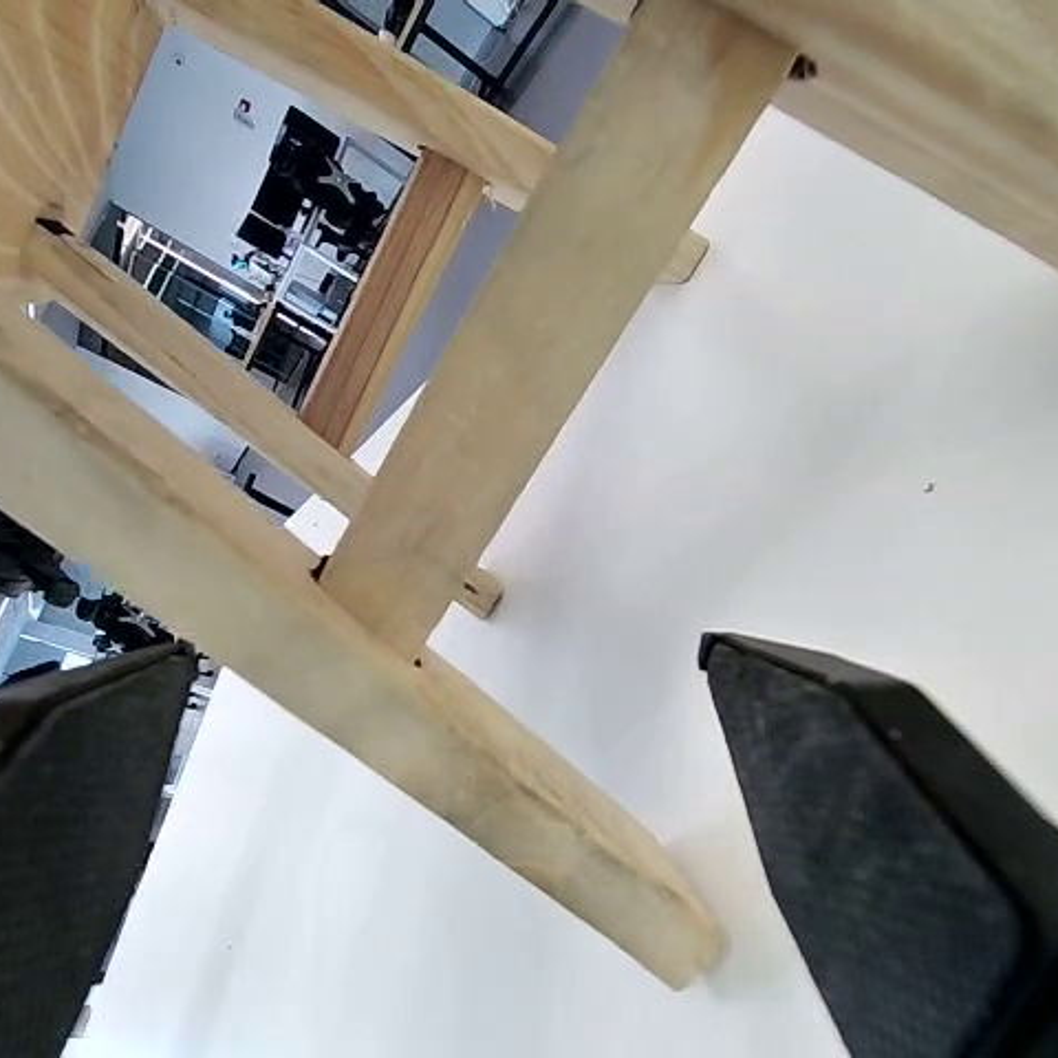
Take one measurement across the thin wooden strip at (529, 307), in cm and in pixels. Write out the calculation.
Actual size ≈ 2.6 cm
Endpoints: (487, 281), (604, 355)
Size in pixels = √((604 - 487)² + (355 - 281)²) = 138 px
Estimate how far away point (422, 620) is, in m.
0.14
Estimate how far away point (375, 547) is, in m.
0.14
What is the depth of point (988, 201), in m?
0.14
